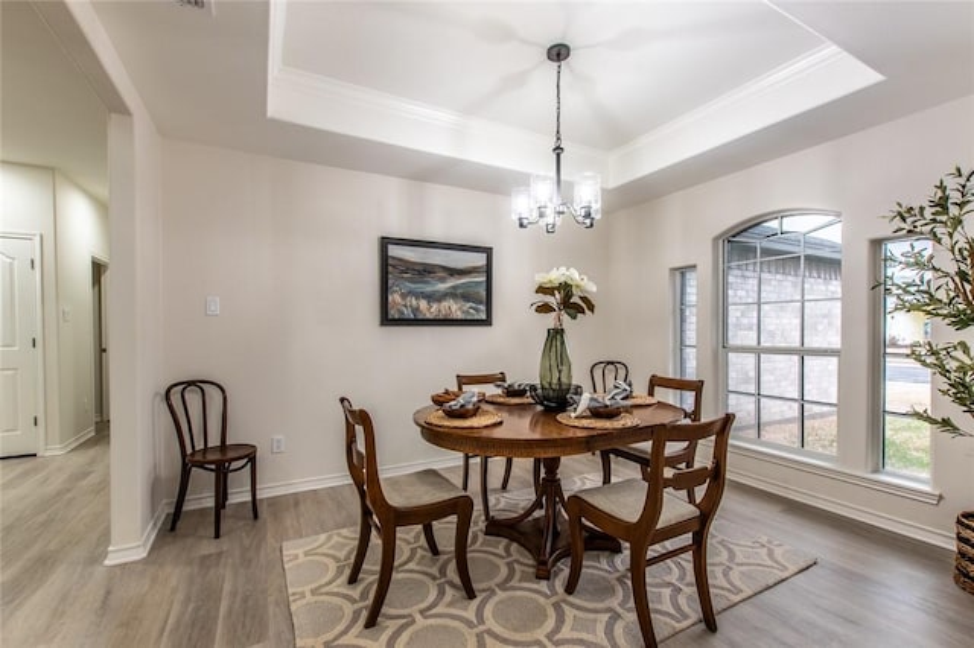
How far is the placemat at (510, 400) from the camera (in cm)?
266.8
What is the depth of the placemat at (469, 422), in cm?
210.2
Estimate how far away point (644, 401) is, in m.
2.65
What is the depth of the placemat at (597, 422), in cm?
206.8
